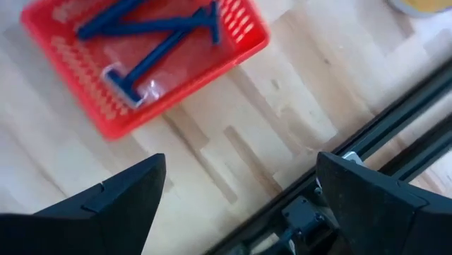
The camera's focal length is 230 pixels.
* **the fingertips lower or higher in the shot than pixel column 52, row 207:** higher
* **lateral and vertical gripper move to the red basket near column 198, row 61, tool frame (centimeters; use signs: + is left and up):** (+3.6, +3.6)
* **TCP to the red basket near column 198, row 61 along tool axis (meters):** 0.142
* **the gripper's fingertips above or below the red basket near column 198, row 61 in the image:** below
